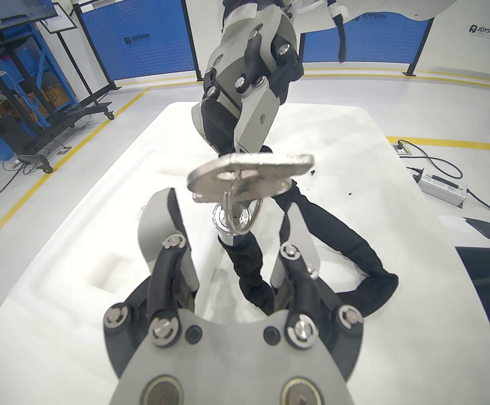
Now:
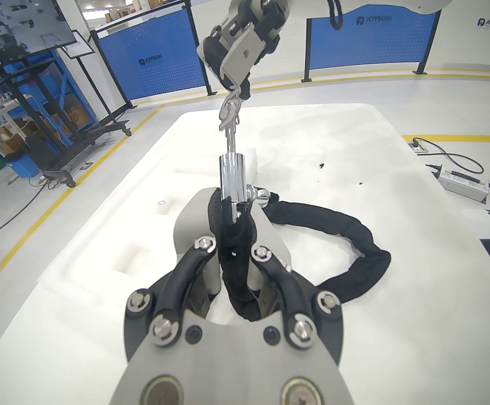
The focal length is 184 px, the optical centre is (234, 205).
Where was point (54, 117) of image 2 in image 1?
[31, 97]
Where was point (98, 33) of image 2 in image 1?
[82, 7]
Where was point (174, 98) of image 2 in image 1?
[161, 82]
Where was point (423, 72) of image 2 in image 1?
[412, 74]
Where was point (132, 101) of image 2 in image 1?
[116, 82]
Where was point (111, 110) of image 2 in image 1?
[93, 91]
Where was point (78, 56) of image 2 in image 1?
[58, 31]
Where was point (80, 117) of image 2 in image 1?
[58, 96]
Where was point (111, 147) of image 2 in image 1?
[91, 131]
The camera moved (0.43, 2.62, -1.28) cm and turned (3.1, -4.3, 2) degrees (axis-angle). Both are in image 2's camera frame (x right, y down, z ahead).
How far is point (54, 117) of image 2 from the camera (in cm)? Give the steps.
Match in image 1: (31, 97)
Lens distortion: too large to triangulate
Estimated depth ≈ 197.0 cm
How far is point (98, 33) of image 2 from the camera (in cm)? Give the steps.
Match in image 1: (82, 7)
Lens distortion: too large to triangulate
Estimated depth ≈ 241.7 cm
